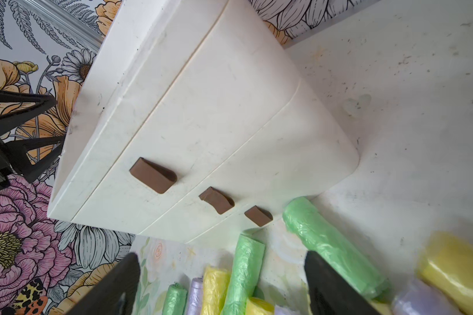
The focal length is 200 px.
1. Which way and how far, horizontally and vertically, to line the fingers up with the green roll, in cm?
right 3.0cm; down 16.3cm
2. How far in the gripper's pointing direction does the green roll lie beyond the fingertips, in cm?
10.5cm
